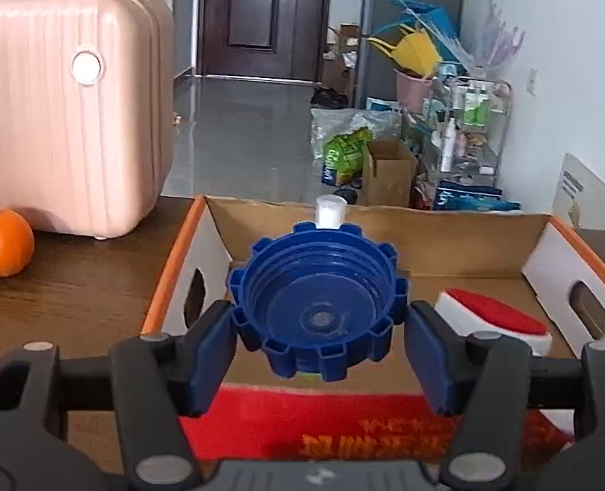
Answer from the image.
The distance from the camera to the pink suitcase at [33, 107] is 0.43m.
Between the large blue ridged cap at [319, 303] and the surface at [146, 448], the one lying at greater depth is the large blue ridged cap at [319, 303].
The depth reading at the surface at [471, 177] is 2.04m.
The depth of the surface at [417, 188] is 2.28m.
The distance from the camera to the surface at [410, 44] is 2.47m.
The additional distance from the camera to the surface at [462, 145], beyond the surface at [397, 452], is 1.69m.
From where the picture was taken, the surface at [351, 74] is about 3.59m away.
